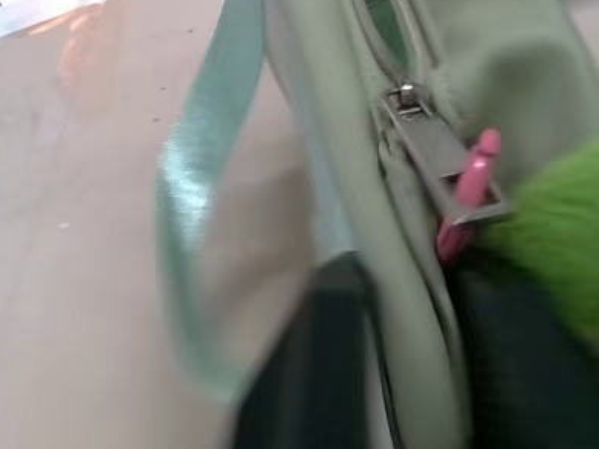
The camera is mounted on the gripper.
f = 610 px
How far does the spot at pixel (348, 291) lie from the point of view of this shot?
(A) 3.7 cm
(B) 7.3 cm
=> B
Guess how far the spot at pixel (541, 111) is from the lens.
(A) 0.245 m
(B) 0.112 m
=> B
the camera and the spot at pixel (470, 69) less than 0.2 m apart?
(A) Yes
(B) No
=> A
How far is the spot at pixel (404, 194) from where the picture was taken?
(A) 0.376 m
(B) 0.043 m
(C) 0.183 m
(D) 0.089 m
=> D
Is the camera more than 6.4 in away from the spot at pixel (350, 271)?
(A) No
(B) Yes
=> A
